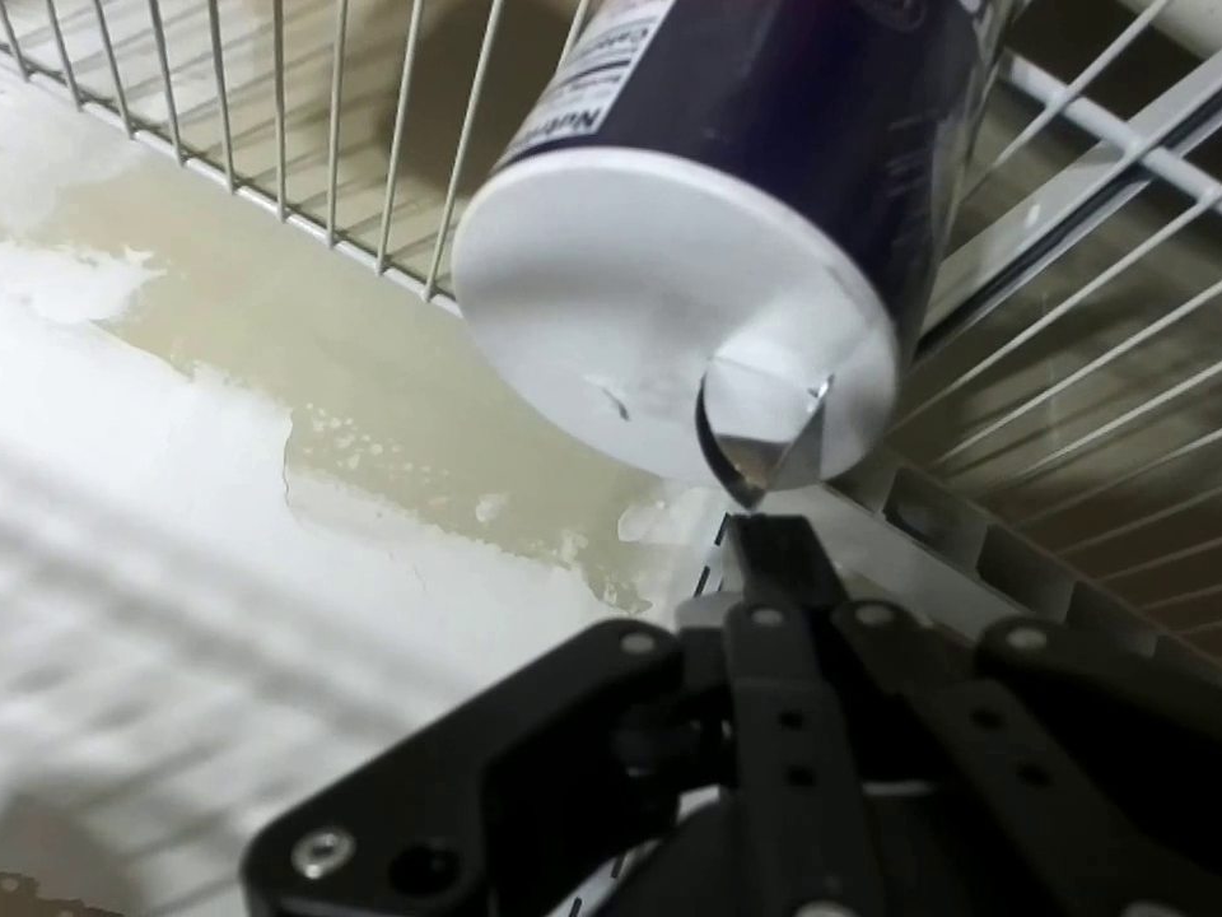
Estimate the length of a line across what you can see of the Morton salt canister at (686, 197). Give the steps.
True span ≈ 7.4 cm
Endpoints: (507, 148), (935, 266)
Span in pixels = √((935 − 507)² + (266 − 148)²) = 444 px
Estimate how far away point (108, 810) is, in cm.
35.9
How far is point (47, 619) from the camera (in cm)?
37.8
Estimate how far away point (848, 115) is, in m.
0.15
